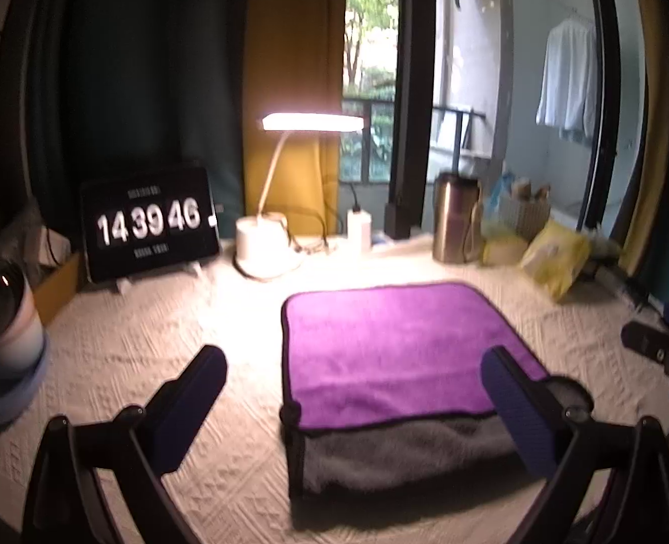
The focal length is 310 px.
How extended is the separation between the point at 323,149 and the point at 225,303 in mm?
306

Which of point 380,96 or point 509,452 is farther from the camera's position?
point 380,96

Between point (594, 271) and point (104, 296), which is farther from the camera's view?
point (594, 271)

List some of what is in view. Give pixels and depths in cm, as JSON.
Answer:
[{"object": "cream textured tablecloth", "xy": [153, 340], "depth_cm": 33.7}, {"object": "tablet clock", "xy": [151, 229], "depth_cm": 45.9}, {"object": "lit desk lamp", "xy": [274, 234], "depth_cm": 51.9}]

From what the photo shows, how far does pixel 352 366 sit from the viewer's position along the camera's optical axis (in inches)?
12.58

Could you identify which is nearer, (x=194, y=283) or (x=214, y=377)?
(x=214, y=377)

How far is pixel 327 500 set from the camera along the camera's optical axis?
7.11 inches

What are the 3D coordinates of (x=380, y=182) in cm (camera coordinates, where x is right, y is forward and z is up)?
(34.9, 226.3, 68.5)

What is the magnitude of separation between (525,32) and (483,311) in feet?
8.321

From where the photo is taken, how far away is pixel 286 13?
361mm

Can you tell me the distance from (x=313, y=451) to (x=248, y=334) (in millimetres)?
184

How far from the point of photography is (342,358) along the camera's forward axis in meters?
0.331

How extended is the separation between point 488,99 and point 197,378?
2.642 meters

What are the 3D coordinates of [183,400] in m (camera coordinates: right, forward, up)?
(-0.046, 0.080, -0.039)

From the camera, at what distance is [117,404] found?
0.791 feet

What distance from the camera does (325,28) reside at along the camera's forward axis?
0.390m

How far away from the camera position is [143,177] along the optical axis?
0.453 m

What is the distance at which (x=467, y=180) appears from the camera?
1.541 feet
